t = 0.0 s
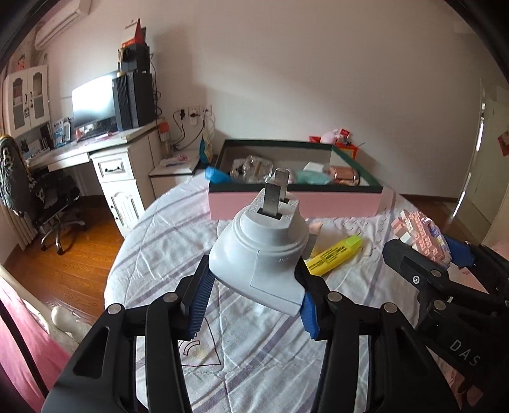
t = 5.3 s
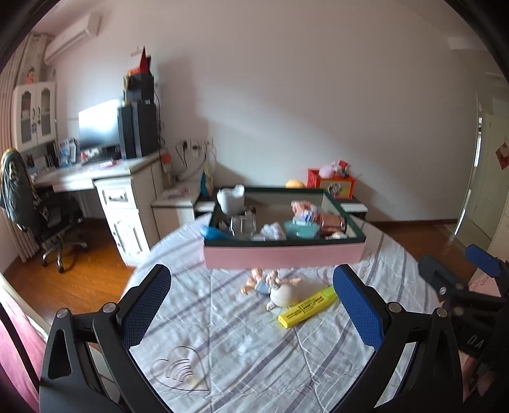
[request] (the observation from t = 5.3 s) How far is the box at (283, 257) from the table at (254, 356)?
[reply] It comes to 6.5 inches.
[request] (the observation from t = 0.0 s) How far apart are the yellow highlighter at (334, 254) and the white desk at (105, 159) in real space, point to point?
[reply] About 46.3 inches, straight-line.
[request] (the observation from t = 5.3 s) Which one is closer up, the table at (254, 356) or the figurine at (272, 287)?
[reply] The table is closer to the camera.
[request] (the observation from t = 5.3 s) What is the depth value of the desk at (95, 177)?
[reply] Around 35.5 inches.
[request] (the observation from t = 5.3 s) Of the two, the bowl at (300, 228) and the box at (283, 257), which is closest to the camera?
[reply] It's the box.
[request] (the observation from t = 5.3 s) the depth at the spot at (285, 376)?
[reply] The spot at (285, 376) sits about 6.0 inches away.
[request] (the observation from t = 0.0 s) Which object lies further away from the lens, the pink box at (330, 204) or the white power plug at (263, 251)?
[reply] The pink box.
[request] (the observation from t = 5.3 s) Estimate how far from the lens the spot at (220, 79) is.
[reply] Roughly 46.1 inches.
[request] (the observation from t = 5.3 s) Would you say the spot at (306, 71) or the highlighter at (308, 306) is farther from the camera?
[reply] the spot at (306, 71)
